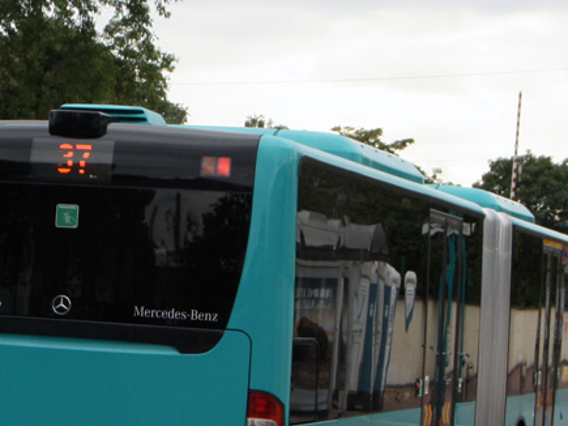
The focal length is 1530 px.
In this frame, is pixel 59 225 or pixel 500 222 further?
pixel 500 222

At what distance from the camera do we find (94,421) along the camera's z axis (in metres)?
8.35

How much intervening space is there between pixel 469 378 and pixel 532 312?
2810 mm

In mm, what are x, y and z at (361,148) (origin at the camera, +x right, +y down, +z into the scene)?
(520, -435, 10365)

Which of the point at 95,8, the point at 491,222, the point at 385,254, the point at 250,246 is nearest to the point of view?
the point at 250,246

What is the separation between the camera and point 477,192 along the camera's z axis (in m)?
14.4

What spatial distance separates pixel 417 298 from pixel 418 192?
755mm

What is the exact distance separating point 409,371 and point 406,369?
8 centimetres

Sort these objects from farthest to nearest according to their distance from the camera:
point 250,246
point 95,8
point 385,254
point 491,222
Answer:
point 95,8 → point 491,222 → point 385,254 → point 250,246

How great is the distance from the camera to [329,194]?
29.6 ft

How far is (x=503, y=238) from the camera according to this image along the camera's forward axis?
45.5 feet

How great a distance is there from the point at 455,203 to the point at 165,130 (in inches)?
160

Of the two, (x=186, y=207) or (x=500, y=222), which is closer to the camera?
(x=186, y=207)

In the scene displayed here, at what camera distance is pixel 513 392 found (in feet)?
47.5

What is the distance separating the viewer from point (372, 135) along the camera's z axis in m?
42.0

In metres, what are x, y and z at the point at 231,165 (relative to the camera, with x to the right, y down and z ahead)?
(-0.28, -0.26, 8.36)

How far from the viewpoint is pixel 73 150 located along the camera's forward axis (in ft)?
28.3

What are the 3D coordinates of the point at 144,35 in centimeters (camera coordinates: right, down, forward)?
(-248, -313, 2724)

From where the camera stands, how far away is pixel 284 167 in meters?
8.37

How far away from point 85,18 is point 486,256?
46.3ft

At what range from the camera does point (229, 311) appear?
825 cm

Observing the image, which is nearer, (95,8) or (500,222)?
(500,222)

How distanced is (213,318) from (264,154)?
93cm
